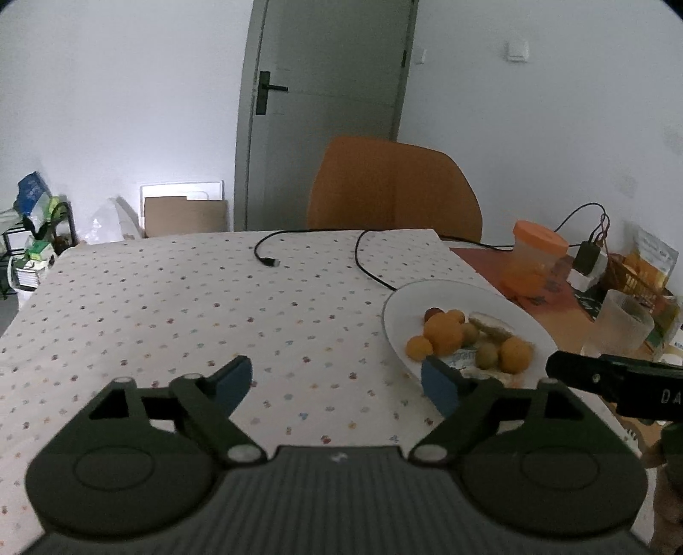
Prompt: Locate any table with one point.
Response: (179, 308)

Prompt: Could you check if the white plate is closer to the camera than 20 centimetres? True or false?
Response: False

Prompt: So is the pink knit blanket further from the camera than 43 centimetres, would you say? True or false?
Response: The camera can't see the pink knit blanket from here.

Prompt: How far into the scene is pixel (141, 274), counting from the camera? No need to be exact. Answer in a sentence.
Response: From the viewpoint of this photo, pixel (141, 274) is 36 centimetres away.

